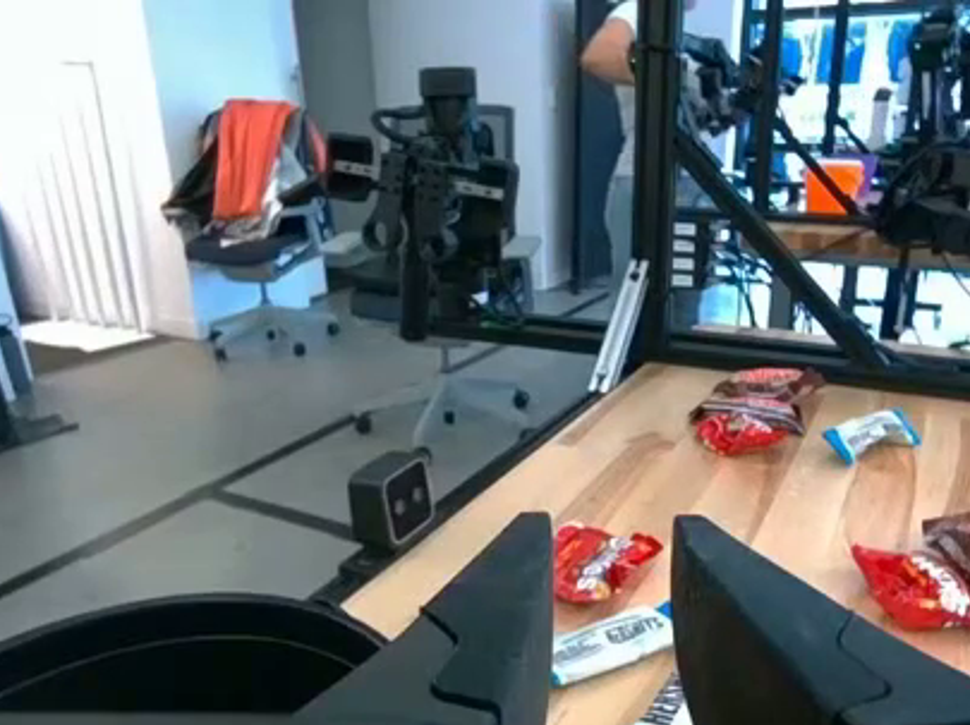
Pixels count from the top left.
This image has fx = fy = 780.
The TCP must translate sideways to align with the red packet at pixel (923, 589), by 0.18 m right.
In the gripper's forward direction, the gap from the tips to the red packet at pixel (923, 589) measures 0.25 m.
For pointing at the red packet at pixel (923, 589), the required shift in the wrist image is down.
